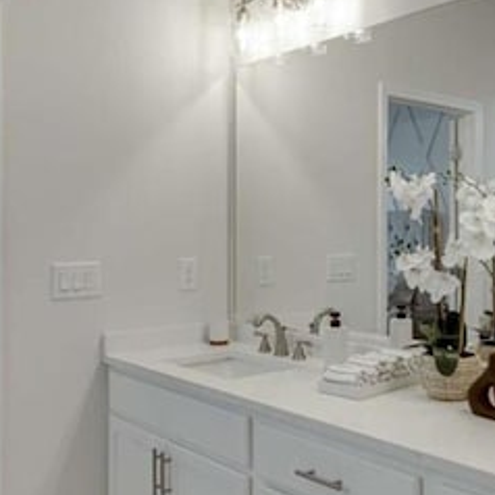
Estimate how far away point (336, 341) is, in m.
2.31
